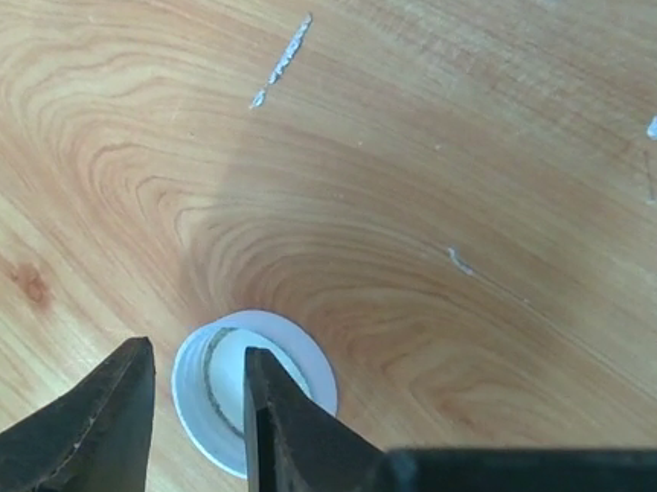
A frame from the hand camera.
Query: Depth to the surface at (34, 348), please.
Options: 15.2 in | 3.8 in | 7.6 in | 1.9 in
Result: 7.6 in
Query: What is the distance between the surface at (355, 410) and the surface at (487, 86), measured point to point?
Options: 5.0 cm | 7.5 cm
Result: 7.5 cm
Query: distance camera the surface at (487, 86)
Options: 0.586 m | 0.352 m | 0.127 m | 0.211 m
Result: 0.127 m
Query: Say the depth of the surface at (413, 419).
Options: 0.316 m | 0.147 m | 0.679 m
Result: 0.147 m
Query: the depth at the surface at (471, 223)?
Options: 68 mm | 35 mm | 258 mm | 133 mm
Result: 133 mm
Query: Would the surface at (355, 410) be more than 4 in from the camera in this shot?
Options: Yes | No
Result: Yes
